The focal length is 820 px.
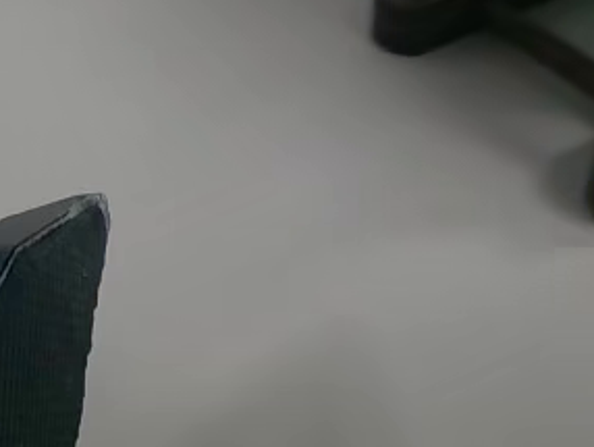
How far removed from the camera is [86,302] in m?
0.096

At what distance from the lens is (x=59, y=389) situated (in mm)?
85

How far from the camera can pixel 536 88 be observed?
248 mm

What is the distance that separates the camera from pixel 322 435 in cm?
15.2

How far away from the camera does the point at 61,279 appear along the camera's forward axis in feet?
0.283

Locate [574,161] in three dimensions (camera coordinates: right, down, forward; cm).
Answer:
(7.6, -1.7, 22.7)

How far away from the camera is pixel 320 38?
26.5 centimetres

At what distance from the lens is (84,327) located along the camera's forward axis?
0.095m

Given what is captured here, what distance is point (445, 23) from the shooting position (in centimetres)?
25.7

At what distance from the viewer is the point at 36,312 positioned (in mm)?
79
